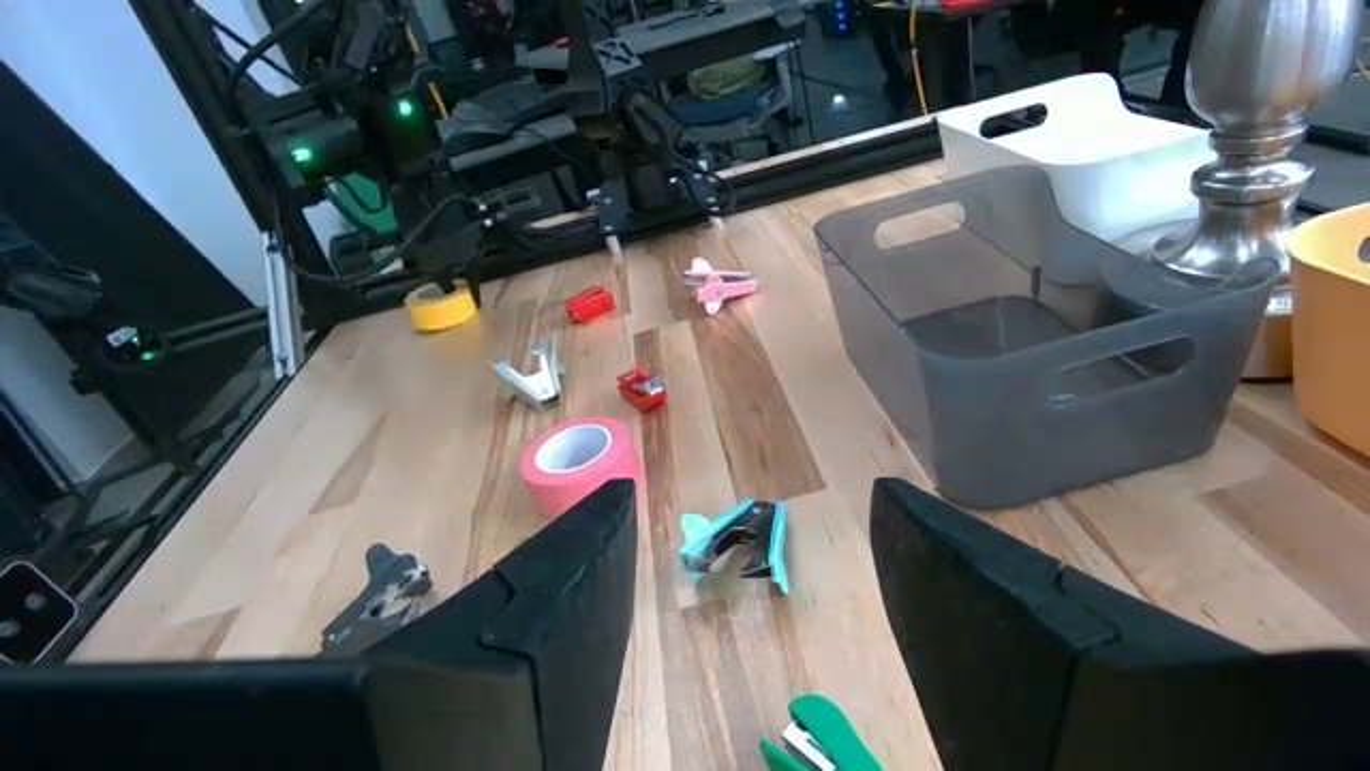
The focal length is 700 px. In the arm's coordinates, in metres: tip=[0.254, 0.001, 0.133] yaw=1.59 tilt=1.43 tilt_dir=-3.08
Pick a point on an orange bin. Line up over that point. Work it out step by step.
Orange bin: at (1330, 247)
Going straight down, the gripper lands: below the picture
Offset right in the picture ≈ 0.227 m
Offset up in the picture ≈ 0.180 m
Picture right, in the arm's axes = (cos(yaw), sin(yaw)) = (cos(1.59), sin(1.59)) = (-0.019, 1.000)
Picture up, in the arm's axes = (-sin(yaw), cos(yaw)) = (-1.000, -0.019)
Move = offset right × picture right + offset up × picture up = 0.227 × (-0.019, 1.000) + 0.180 × (-1.000, -0.019) = (-0.184, 0.224) m
New position = tip + move = (0.254, 0.001) + (-0.184, 0.224) = (0.070, 0.225) m
Length of the move = √((-0.184)² + 0.224²) = 0.290 m
Lined up already (within 0.02 m)? 0.290 ≥ 0.02, so no
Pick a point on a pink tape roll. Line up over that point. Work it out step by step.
Pink tape roll: at (583, 457)
Going straight down, the gripper lands: below the picture
Offset right in the picture ≈ -0.112 m
Offset up in the picture ≈ 0.230 m
Picture right, in the arm's axes = (cos(yaw), sin(yaw)) = (cos(1.59), sin(1.59)) = (-0.019, 1.000)
Picture up, in the arm's axes = (-sin(yaw), cos(yaw)) = (-1.000, -0.019)
Move = offset right × picture right + offset up × picture up = -0.112 × (-0.019, 1.000) + 0.230 × (-1.000, -0.019) = (-0.228, -0.116) m
New position = tip + move = (0.254, 0.001) + (-0.228, -0.116) = (0.026, -0.115) m
Length of the move = √((-0.228)² + (-0.116)²) = 0.256 m
Lined up already (within 0.02 m)? 0.256 ≥ 0.02, so no
